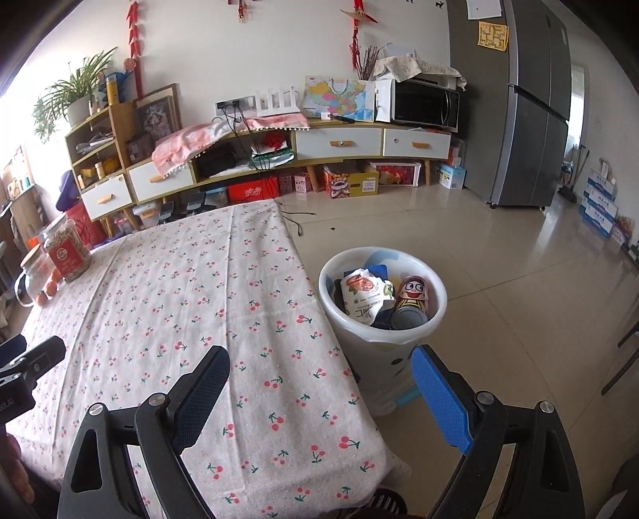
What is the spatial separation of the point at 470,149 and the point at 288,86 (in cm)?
120.1

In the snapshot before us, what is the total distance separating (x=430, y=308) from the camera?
334 millimetres

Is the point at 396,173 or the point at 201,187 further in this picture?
the point at 396,173

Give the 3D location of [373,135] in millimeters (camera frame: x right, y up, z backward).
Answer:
(281, 789, -1139)

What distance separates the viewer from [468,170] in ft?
4.360

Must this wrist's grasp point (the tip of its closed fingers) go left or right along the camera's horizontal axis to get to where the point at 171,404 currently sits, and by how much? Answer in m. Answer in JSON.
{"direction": "left", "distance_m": 0.050}

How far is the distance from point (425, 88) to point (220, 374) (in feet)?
4.949

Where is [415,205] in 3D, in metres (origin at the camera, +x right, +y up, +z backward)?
(0.508, 0.413, -1.220)

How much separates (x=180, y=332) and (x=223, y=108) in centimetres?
136.1

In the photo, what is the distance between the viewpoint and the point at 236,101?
105.1 centimetres

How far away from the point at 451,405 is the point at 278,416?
0.583ft

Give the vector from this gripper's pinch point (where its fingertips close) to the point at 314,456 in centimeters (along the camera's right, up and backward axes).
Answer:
(-0.7, -11.2, -4.2)

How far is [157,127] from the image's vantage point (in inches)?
39.72

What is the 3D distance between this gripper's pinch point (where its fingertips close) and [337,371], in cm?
12.3

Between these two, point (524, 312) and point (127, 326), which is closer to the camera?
point (127, 326)

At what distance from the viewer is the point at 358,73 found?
42.36 inches

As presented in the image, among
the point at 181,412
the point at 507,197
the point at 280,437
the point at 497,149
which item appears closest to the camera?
the point at 181,412

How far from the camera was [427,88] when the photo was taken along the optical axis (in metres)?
0.940

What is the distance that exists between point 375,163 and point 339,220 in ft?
1.720

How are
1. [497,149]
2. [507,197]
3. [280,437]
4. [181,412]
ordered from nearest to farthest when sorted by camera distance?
1. [181,412]
2. [280,437]
3. [497,149]
4. [507,197]

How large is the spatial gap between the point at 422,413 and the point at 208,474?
480 mm

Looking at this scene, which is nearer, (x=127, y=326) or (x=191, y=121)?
(x=127, y=326)

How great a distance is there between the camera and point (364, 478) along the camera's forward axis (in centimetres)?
15.4

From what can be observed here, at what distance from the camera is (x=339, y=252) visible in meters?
0.921

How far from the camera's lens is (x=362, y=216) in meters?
1.118

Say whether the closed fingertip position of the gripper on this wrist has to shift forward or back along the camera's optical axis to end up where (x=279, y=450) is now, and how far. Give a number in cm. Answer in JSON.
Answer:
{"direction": "forward", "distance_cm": 4.5}

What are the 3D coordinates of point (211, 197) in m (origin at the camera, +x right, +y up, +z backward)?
(-0.598, 0.462, -1.198)
